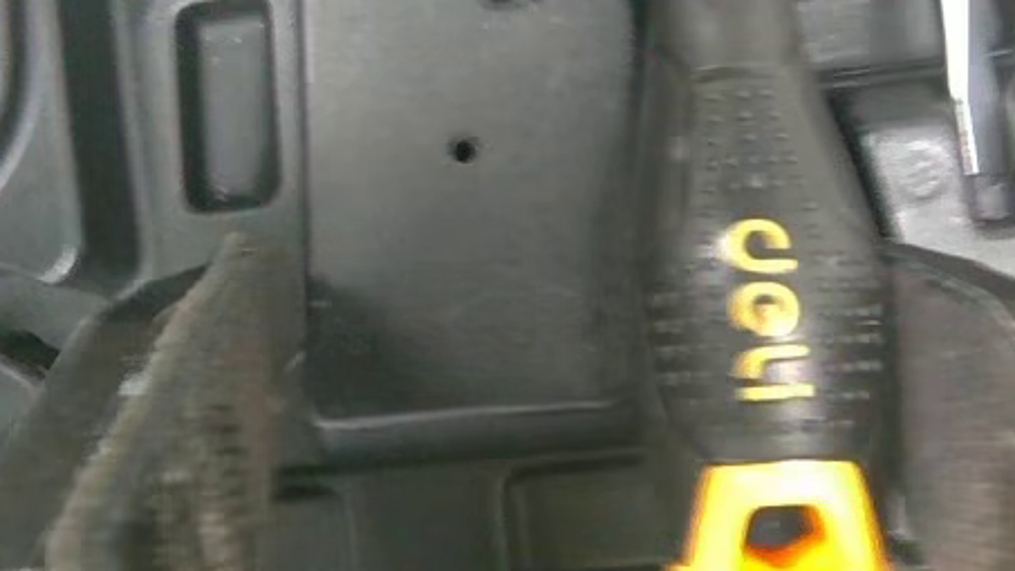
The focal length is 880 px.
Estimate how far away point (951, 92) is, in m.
0.101
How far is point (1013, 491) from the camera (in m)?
0.067
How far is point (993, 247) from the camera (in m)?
0.097
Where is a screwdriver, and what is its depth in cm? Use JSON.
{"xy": [762, 274], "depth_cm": 8.5}
